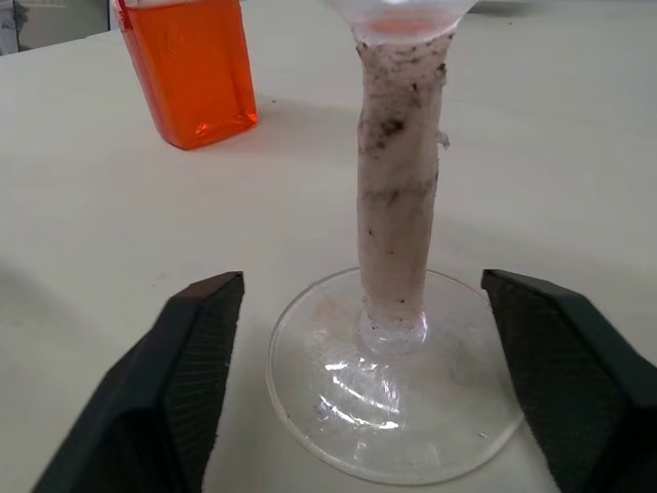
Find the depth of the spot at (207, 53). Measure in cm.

21 cm

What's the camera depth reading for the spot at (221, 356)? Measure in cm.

8 cm

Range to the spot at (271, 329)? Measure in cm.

11 cm

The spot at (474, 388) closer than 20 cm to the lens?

yes

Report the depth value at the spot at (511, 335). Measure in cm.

9 cm

